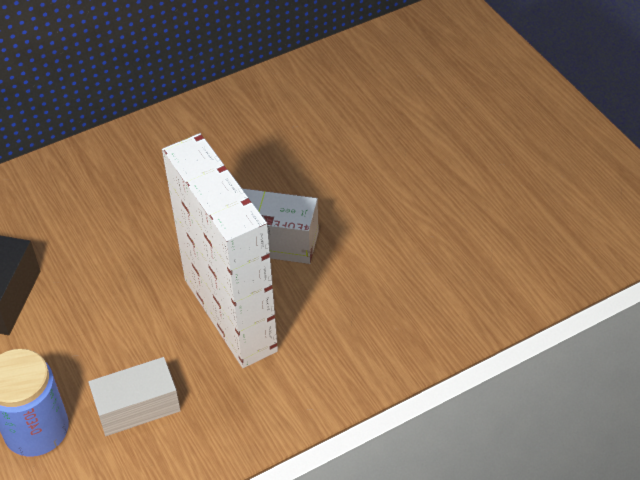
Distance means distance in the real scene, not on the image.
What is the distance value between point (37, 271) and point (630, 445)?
0.877 m

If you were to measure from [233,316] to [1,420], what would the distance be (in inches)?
12.70

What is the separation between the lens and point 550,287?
5.660ft

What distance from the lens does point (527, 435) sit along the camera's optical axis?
133.9cm

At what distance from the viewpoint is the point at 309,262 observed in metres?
1.759

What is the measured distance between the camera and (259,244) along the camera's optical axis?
1472 mm

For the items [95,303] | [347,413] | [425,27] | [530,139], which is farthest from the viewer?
[425,27]

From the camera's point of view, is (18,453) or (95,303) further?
(95,303)

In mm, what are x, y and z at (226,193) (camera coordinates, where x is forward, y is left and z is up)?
(1482, 117, 58)

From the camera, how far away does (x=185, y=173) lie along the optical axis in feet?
4.939

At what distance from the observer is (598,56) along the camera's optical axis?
3.355m

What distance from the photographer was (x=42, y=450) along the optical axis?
1551mm

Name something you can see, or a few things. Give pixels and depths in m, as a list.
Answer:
- jar [30, 404]: 1.476 m
- block [134, 396]: 1.558 m

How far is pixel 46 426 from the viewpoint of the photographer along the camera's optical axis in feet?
4.990

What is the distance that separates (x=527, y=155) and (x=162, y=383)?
712mm

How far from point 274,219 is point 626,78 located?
187.1cm

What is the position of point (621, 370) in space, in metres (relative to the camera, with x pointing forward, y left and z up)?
(1.349, -0.344, -0.149)

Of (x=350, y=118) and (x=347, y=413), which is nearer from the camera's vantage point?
(x=347, y=413)
